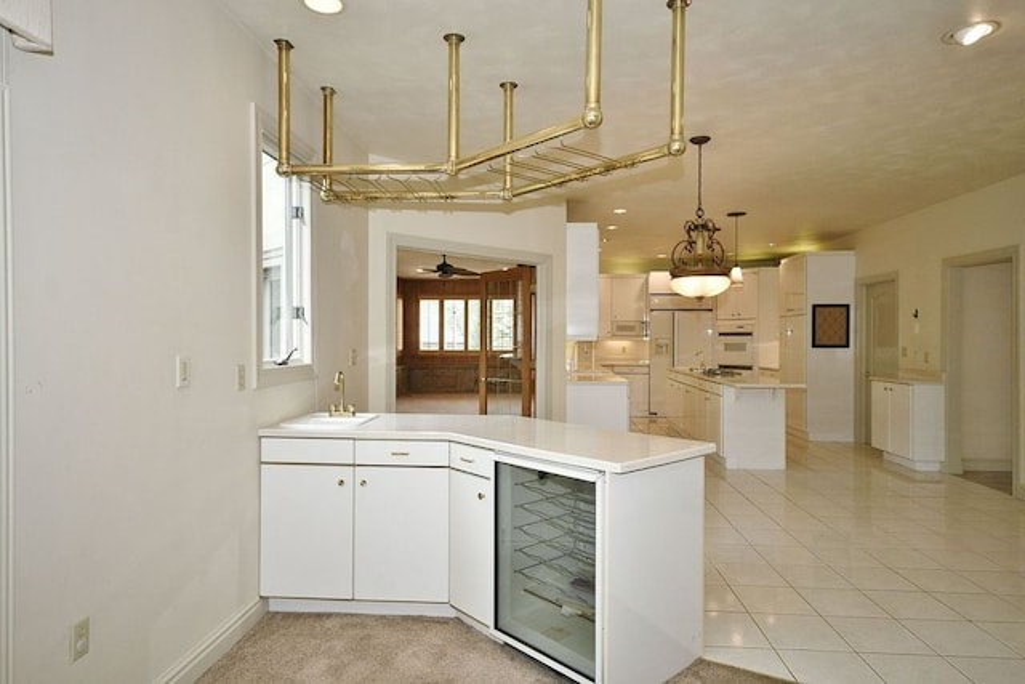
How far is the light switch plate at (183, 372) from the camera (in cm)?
227.7
